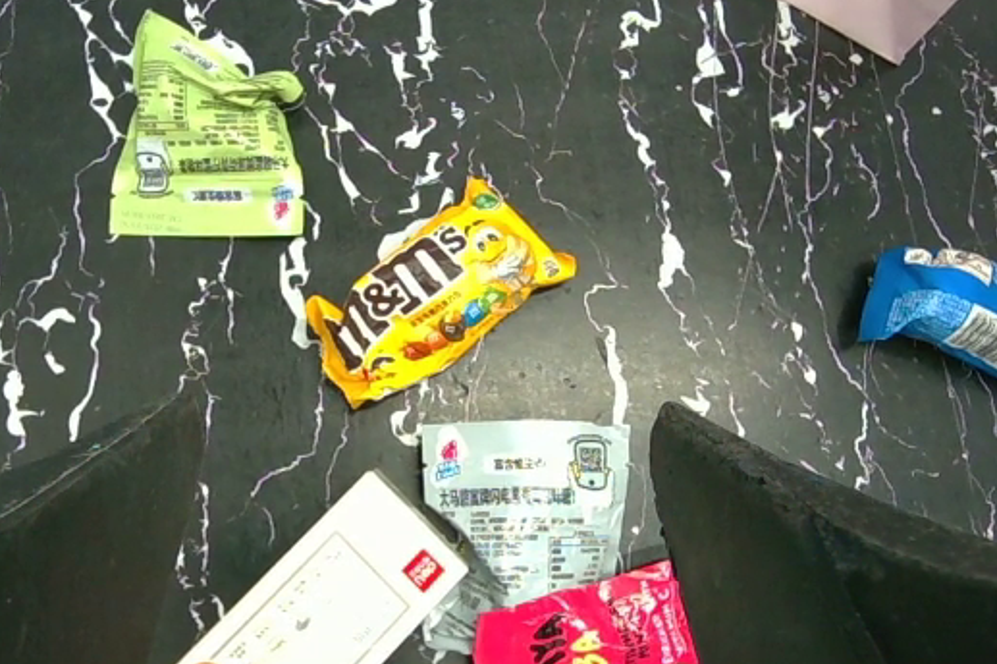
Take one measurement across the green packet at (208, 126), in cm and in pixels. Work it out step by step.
Actual size ≈ 8.8 cm
Opposite edges: (206, 234), (210, 45)
Size in the image = √((210 − 206)² + (234 − 45)²) = 189 px
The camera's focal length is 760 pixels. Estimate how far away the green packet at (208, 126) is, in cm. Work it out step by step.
Distance from the camera = focal length × actual size ÷ size in the image = 760 × 8.8 ÷ 189 = 35.4 cm
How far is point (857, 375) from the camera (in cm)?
35.4
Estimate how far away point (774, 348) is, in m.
0.354
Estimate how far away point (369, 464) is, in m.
0.331
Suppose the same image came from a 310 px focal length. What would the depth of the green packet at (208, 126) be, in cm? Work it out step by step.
Distance from the camera = focal length × actual size ÷ size in the image = 310 × 8.8 ÷ 189 = 14.4 cm
